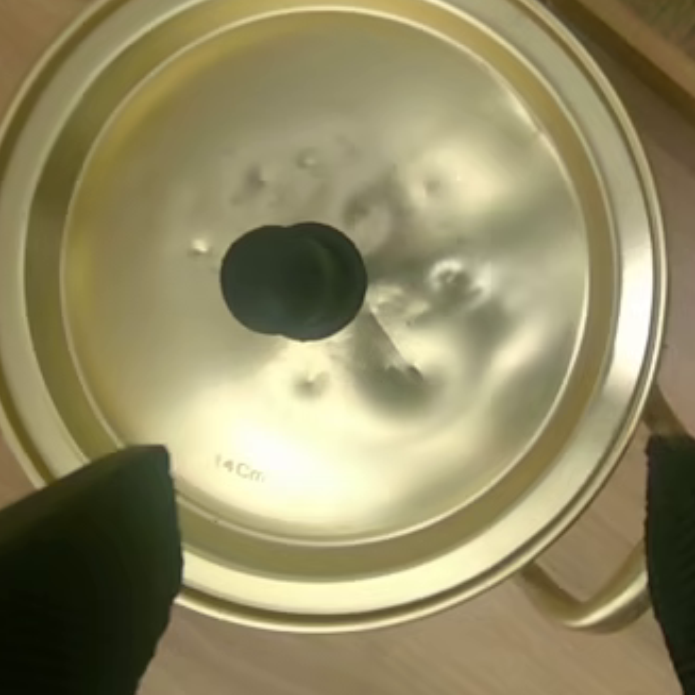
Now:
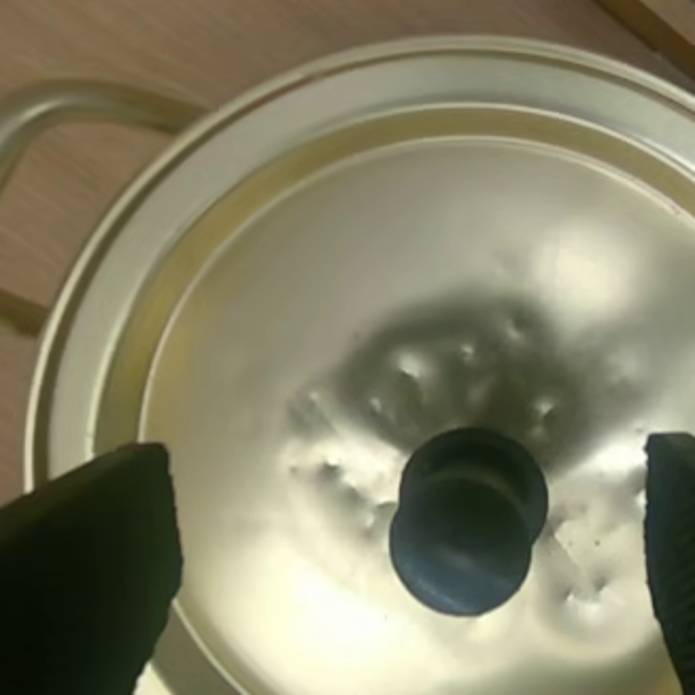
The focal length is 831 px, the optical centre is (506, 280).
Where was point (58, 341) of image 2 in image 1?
[3, 148]
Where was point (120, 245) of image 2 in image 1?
[55, 76]
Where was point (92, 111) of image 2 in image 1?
out of view
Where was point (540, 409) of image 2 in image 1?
[369, 214]
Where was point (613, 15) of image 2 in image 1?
out of view
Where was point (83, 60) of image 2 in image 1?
out of view
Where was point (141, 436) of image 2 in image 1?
[63, 233]
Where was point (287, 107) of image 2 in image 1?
out of view
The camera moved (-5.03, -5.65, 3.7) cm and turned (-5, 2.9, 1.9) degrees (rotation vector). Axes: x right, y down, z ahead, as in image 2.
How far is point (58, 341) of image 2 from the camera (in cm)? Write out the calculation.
In image 1: (3, 148)
Lens distortion: small
Without the rotation = (3, 148) rotated by (5, -2.9, -1.9) degrees = (-71, 85)
Parallax in y = 85 − 341 = -256 px
Pixels from centre = 85 − 280 = -195 px
Depth = (focal length × move down − pixels from centre × move ahead) / parallax = (831 × (-5.65) − (-195) × 3.7) / (-256) = (-4695.15 − (-721.5)) / (-256) = -3973.65 / (-256) = 15.5 cm
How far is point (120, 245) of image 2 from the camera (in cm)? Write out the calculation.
In image 1: (55, 76)
Lens distortion: small
Without the rotation = (55, 76) rotated by (5, -2.9, -1.9) degrees = (-22, 7)
Parallax in y = 7 − 245 = -238 px
Pixels from centre = 7 − 280 = -273 px
Depth = (focal length × move down − pixels from centre × move ahead) / parallax = (831 × (-5.65) − (-273) × 3.7) / (-238) = (-4695.15 − (-1010.1)) / (-238) = -3685.05 / (-238) = 15.5 cm
